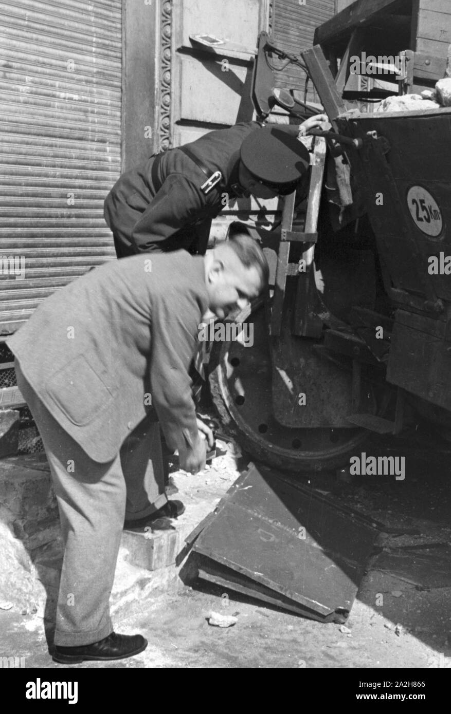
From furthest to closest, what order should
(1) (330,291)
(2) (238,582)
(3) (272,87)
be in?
1. (3) (272,87)
2. (1) (330,291)
3. (2) (238,582)

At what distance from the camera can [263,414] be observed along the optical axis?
4844 mm

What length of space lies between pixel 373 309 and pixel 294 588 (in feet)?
6.11

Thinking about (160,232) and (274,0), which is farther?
(274,0)

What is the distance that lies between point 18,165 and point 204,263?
2.39m

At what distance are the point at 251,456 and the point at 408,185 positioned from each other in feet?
7.03

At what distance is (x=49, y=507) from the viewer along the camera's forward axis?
11.7 ft

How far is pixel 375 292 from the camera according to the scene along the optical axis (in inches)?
178

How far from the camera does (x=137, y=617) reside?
3.25 meters

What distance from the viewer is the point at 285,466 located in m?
4.77

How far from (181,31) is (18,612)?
4.12 m

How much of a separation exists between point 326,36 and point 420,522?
3.36 meters

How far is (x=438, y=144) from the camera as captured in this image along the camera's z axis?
303 cm

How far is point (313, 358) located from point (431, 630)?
1.91 meters

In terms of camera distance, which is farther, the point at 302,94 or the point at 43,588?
the point at 302,94

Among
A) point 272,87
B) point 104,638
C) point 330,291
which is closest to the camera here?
point 104,638

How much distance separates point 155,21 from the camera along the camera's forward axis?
5188mm

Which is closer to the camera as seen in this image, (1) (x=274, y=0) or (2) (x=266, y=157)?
(2) (x=266, y=157)

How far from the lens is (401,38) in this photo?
4820 mm

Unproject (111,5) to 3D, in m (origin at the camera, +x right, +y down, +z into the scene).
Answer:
(-0.77, -2.38, 4.97)

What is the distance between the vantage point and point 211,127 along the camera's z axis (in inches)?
226

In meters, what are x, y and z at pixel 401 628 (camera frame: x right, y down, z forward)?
(0.79, 1.21, 3.26)

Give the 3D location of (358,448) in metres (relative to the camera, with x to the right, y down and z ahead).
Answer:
(0.87, 0.60, 4.79)
